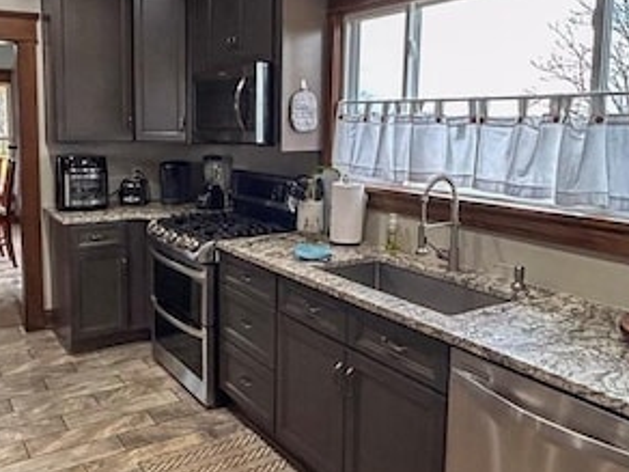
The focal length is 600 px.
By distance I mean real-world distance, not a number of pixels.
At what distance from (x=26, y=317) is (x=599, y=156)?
368cm

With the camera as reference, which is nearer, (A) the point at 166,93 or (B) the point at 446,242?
(B) the point at 446,242

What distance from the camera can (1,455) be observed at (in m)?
2.65

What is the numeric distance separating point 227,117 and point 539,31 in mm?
1679

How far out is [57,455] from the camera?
2.68 meters

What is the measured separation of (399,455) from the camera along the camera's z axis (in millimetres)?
2118

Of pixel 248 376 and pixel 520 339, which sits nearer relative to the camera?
pixel 520 339

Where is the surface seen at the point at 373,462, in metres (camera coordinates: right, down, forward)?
(0.19, 0.79, 2.23)

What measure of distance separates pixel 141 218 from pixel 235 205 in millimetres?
618

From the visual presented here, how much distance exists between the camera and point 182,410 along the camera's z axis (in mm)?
3177

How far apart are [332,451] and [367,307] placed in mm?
673

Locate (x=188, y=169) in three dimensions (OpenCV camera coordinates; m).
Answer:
(-0.94, -0.50, 4.26)

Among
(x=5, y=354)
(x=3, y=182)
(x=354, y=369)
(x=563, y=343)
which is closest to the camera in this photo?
(x=563, y=343)

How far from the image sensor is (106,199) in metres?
4.03

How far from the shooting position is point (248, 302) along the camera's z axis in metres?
2.84

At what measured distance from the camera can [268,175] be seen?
3582mm

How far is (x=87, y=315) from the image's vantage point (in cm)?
370

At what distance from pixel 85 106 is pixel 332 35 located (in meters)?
1.76

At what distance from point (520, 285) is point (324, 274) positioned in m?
0.72

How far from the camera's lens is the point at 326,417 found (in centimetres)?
244

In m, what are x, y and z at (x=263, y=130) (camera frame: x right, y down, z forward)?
(-0.29, -0.57, 3.13)

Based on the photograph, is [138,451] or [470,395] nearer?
[470,395]

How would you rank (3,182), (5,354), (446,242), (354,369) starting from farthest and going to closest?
(3,182) → (5,354) → (446,242) → (354,369)
